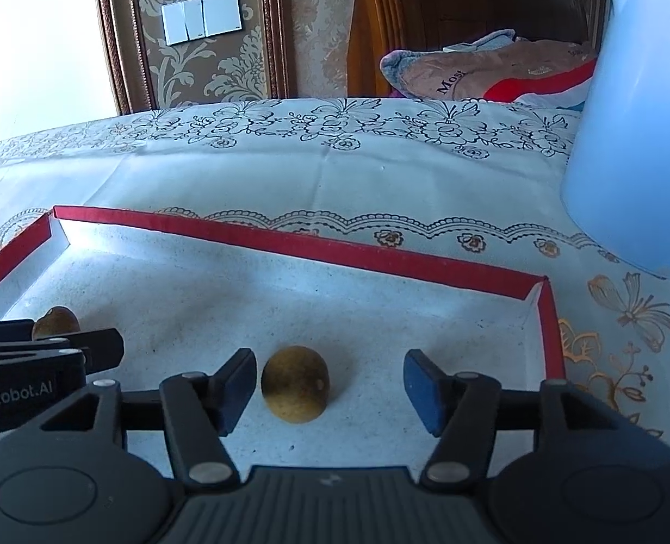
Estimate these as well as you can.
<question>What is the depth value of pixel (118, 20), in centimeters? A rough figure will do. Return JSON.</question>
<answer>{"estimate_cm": 58}</answer>
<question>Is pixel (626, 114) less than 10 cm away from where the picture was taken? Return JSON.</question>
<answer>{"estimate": false}</answer>
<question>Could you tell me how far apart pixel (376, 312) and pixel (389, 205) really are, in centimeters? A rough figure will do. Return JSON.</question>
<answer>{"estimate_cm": 11}</answer>
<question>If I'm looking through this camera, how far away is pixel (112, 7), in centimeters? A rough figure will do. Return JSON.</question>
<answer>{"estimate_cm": 55}</answer>
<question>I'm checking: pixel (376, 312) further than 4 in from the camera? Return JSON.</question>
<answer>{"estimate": true}</answer>
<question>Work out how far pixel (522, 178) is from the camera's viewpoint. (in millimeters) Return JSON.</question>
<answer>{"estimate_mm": 311}</answer>
